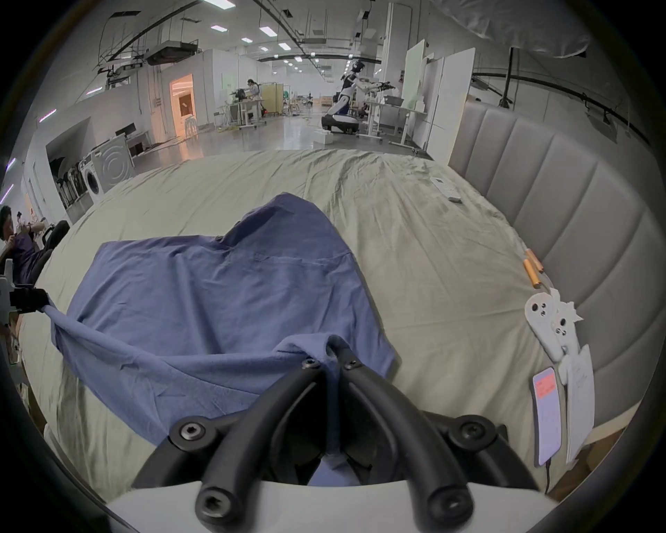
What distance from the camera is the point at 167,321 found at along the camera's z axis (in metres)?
0.204

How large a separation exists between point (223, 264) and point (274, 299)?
0.110 m

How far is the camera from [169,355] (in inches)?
6.83

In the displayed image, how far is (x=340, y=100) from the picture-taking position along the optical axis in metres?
2.814

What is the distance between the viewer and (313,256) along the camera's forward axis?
0.992 feet

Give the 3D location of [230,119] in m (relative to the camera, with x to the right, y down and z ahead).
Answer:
(-3.151, -4.526, 4.398)

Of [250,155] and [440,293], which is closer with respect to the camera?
[440,293]

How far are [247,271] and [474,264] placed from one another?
397 millimetres

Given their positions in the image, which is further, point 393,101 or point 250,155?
point 393,101

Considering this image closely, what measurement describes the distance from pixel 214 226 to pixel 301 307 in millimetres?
260

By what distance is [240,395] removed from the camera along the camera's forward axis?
0.497ft

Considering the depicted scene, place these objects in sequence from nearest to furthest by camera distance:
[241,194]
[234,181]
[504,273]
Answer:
1. [504,273]
2. [241,194]
3. [234,181]

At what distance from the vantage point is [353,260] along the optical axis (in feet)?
0.961

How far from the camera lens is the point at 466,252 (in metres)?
0.336

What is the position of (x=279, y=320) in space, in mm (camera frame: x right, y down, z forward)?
(-66, 66, 229)

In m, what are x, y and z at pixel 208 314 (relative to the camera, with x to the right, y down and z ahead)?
(-0.165, 0.063, 0.223)

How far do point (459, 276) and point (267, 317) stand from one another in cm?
30.8

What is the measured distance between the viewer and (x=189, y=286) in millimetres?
246

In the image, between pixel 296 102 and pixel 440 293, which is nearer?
pixel 440 293

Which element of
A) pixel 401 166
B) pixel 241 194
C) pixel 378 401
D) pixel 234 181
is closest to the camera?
pixel 378 401

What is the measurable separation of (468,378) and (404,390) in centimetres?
9.1

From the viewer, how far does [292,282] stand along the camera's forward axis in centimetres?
26.8

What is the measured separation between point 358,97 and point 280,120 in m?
2.636
